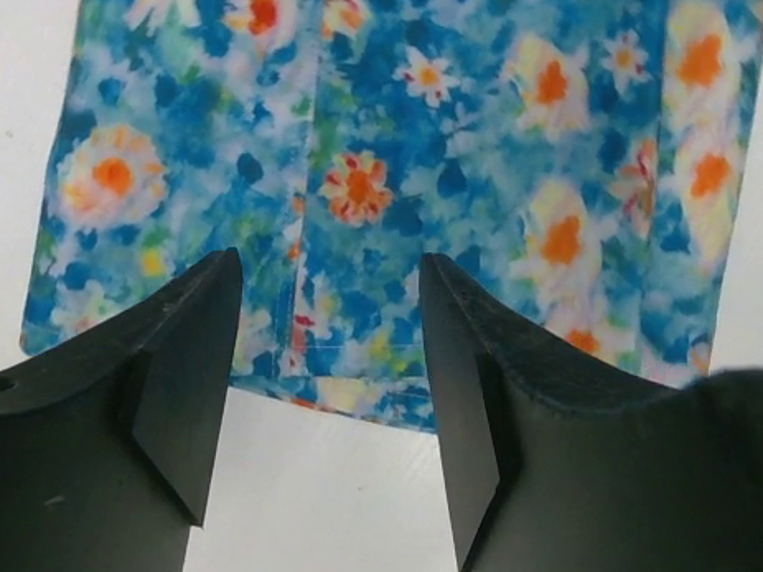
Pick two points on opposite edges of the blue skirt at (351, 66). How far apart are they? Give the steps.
True size ~ 24.7 cm
Opposite edges: (77, 20), (750, 134)
Apparent size = sqrt((750 - 77)**2 + (134 - 20)**2) = 683 px
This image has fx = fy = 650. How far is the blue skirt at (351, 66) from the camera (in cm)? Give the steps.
Distance from the camera = focal length * true size / apparent size = 650 * 24.7 / 683 = 23.5 cm
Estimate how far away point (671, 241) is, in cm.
22.8
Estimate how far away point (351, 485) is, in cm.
25.3
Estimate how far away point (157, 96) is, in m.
0.232
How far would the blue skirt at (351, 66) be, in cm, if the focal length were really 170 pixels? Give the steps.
Distance from the camera = focal length * true size / apparent size = 170 * 24.7 / 683 = 6.1 cm
